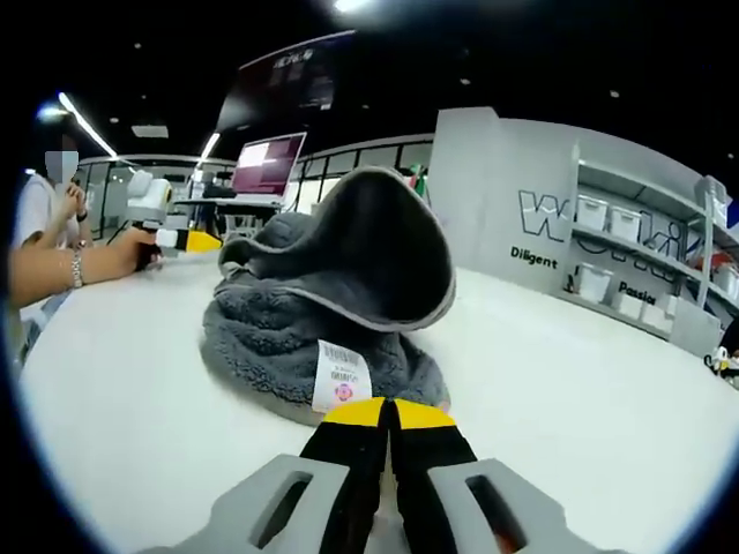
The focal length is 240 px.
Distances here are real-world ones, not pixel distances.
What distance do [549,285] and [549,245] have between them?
414 millimetres

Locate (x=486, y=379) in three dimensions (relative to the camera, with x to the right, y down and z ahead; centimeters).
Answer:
(8.1, 7.2, 17.5)

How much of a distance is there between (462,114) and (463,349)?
10.284 feet

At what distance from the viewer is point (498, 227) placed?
2.385 m

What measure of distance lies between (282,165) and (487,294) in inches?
27.87

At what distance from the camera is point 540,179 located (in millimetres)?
2025

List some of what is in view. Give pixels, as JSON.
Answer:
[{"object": "white label", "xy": [341, 375]}, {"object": "bracelet", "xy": [77, 270]}, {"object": "towel", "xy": [335, 277]}]

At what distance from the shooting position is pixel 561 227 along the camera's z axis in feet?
6.426

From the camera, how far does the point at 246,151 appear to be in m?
0.722

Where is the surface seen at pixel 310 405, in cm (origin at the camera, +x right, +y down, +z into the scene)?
(-3.6, 5.6, 10.5)

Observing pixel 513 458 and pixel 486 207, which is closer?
pixel 513 458

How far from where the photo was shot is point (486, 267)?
2518mm

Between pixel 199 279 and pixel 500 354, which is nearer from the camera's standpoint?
pixel 500 354

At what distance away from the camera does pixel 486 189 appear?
2385 millimetres

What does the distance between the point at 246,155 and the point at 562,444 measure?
1.081m

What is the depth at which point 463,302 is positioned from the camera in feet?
1.342

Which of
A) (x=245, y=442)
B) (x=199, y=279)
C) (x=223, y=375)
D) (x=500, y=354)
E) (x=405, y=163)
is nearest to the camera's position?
(x=245, y=442)

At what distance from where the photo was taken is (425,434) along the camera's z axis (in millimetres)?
77
